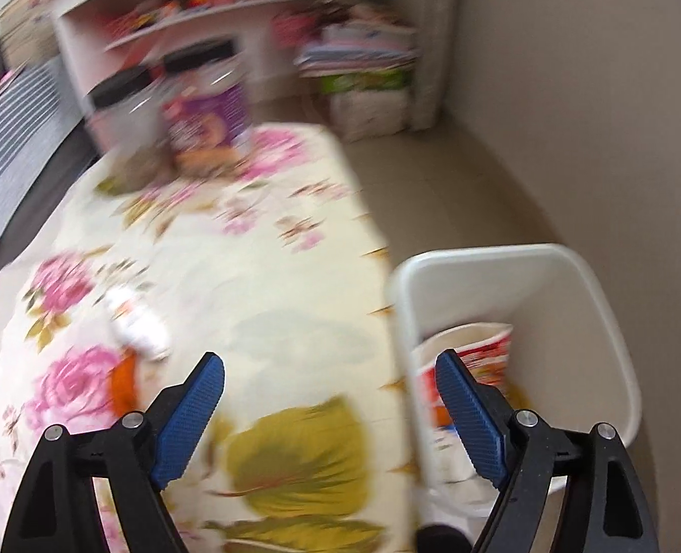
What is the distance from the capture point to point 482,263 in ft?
0.910

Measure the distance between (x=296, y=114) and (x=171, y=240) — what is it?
34.30 inches

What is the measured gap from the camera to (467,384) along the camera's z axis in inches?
3.46

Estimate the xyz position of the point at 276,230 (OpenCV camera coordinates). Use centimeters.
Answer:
(-6.2, -4.5, 29.3)

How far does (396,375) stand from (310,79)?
2.788 feet

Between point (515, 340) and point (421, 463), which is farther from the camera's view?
point (515, 340)

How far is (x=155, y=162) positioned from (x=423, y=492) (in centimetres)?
44.4

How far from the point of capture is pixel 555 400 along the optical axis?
293mm

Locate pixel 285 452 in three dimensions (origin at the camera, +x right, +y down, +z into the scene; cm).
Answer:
(-3.5, 11.7, 17.9)

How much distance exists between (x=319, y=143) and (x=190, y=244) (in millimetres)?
222

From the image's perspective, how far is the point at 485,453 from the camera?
67mm

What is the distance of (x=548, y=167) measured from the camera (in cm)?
52.4

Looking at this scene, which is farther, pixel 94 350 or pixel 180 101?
pixel 180 101

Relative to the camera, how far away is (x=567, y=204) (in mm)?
492

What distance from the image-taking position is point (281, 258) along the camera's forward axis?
27.4 cm

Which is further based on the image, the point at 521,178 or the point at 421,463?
the point at 521,178

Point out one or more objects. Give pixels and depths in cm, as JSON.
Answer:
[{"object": "flowery cloth", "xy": [261, 264], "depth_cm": 27.0}, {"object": "small white wrapper", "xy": [137, 325], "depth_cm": 20.0}]

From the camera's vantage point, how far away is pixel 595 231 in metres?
0.430
